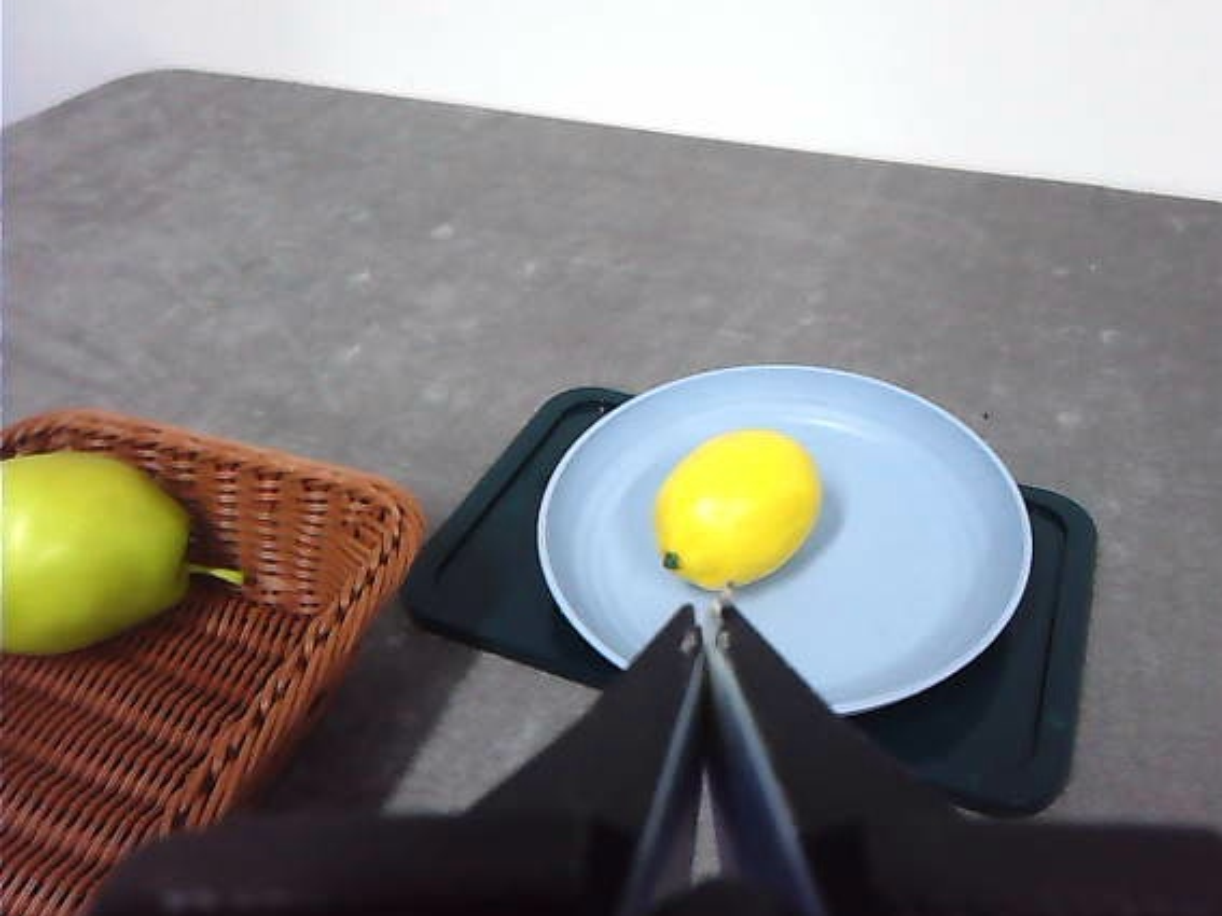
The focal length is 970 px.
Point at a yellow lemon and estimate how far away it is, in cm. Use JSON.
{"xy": [738, 507], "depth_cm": 36.2}
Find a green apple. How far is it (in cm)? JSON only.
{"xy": [87, 550], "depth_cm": 33.3}
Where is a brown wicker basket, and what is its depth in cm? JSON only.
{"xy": [261, 600], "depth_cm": 38.8}
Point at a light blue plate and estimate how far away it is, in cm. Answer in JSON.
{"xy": [927, 554], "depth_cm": 40.0}
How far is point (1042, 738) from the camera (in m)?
0.340
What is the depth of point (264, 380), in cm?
51.8
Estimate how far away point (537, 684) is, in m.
0.368
